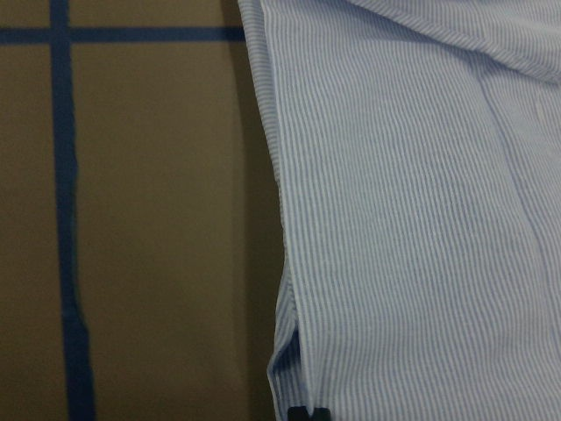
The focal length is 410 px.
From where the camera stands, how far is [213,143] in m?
0.208

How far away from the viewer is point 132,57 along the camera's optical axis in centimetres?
21.6

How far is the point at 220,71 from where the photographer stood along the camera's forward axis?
0.732ft

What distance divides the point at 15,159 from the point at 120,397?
0.117m

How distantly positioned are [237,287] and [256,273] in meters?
0.011

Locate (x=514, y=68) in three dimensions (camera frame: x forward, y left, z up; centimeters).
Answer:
(25.2, -14.5, 8.9)

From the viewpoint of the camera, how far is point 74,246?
183 millimetres

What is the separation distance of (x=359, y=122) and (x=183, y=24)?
0.114m

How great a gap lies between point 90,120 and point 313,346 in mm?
151

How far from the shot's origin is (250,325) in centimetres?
18.6

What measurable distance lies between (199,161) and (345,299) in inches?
3.82

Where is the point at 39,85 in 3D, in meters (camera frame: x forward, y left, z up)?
(0.202, 0.120, 0.063)

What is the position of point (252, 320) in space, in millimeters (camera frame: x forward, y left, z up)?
(187, 13, -49)

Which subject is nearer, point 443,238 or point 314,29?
point 443,238

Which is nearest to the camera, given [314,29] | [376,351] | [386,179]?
[376,351]

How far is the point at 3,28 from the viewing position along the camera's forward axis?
0.208 meters

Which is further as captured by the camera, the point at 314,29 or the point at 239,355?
the point at 314,29

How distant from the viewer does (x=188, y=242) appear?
0.190 metres

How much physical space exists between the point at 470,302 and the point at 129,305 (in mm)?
154

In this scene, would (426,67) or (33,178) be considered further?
(426,67)

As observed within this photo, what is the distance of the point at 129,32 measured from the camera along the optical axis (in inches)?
8.72

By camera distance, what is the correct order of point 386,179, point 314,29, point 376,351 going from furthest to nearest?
1. point 314,29
2. point 386,179
3. point 376,351

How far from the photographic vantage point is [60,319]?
17.3 centimetres
